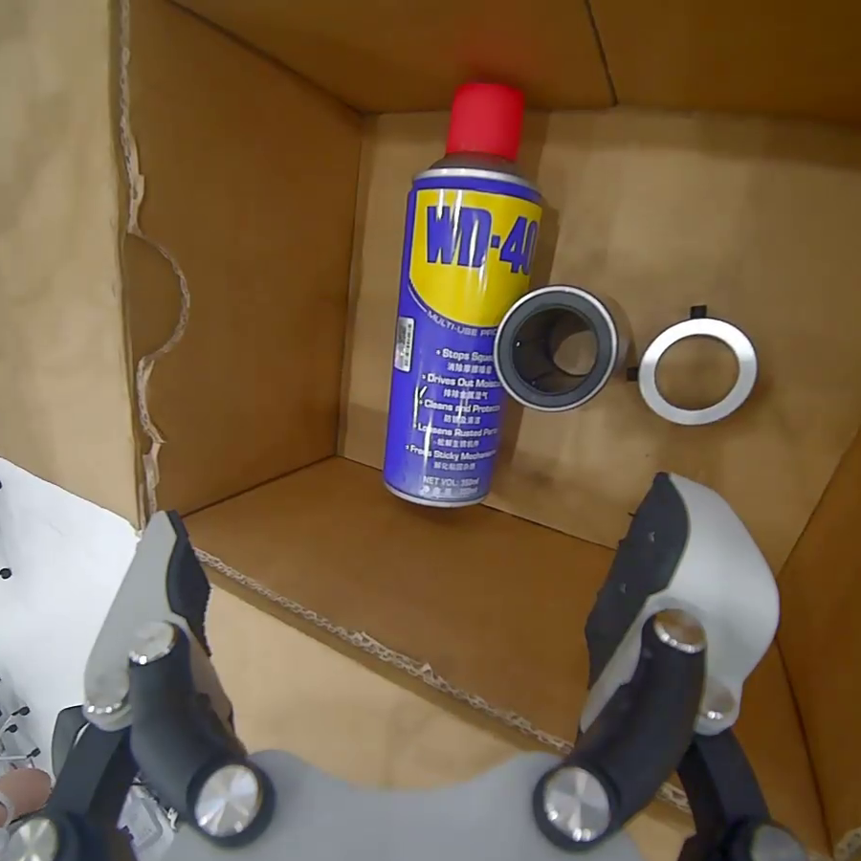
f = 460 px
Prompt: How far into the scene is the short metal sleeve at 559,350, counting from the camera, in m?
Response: 0.236 m

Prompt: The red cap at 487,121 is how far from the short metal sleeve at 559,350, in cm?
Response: 10.8 cm

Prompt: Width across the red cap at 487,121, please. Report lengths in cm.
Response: 3.2 cm

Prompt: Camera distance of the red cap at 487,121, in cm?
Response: 19.2 cm

